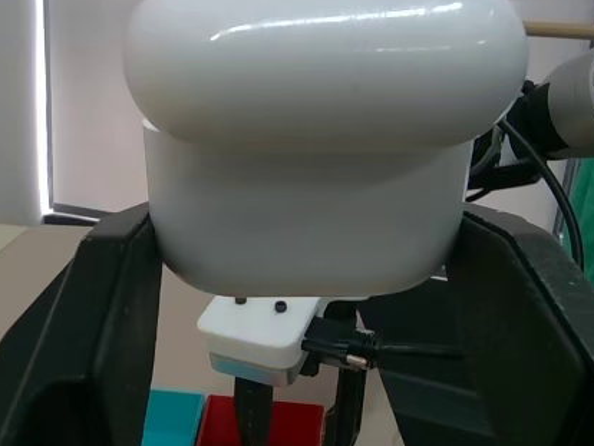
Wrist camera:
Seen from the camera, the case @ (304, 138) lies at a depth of 7.5 centimeters.
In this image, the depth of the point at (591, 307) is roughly 6.8 centimeters.
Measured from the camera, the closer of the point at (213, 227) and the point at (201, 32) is the point at (201, 32).
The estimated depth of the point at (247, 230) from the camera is 8.9 centimeters.
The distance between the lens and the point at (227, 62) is 6.8 centimeters.
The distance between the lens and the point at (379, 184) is 8.6 centimeters.
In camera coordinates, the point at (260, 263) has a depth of 9.1 centimeters.
